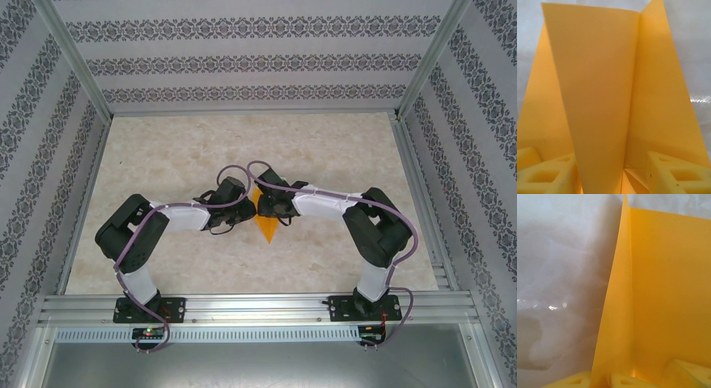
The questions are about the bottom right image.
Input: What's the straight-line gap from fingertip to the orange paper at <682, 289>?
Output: 2.5 in.
